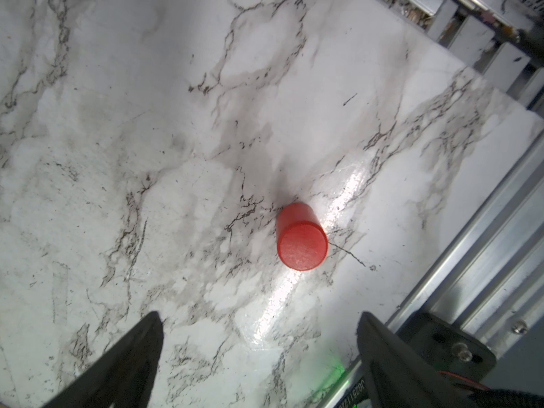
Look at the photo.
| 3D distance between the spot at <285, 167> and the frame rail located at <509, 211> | 15.7 cm |
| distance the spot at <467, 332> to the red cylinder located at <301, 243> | 16.5 cm |
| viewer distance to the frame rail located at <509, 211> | 16.5 cm |
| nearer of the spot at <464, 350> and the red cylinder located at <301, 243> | The red cylinder located at <301, 243> |
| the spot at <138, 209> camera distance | 16.4 cm |
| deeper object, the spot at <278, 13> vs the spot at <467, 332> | The spot at <467, 332> |
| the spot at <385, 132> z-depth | 15.1 cm |
